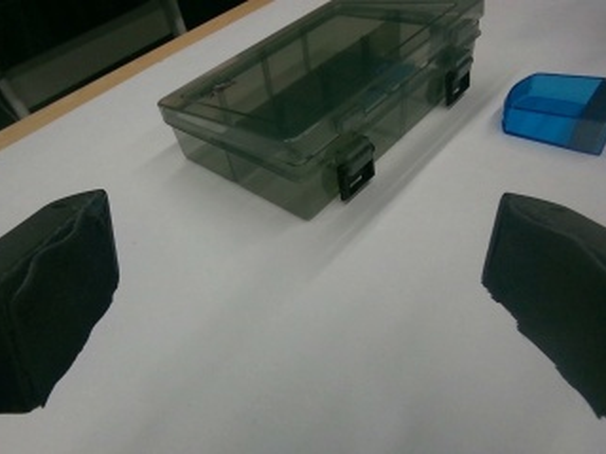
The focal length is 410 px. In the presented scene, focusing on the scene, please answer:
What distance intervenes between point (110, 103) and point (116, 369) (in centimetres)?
30.4

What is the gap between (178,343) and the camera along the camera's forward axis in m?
0.194

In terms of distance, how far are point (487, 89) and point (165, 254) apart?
258mm

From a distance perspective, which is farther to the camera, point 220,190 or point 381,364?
point 220,190

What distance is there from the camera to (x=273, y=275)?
216 millimetres

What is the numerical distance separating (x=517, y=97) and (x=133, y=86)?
0.353 m

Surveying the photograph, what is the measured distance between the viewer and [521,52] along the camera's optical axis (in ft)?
1.127

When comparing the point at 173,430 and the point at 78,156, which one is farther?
the point at 78,156

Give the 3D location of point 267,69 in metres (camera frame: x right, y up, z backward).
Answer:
(-0.029, 0.129, -0.333)

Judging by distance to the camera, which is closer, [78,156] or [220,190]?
[220,190]

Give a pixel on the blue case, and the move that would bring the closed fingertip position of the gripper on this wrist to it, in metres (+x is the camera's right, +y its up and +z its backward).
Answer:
(569,112), offset (0.163, 0.073, -0.154)

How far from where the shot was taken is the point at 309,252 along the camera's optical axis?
224 mm

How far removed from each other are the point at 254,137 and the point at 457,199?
0.388 ft

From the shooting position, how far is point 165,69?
0.436 m

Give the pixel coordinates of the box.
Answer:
[324, 93]

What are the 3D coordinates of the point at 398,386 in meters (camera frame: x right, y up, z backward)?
(0.038, -0.064, -0.167)

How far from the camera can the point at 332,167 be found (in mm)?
230

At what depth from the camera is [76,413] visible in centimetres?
17.5

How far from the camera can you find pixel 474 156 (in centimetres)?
26.2
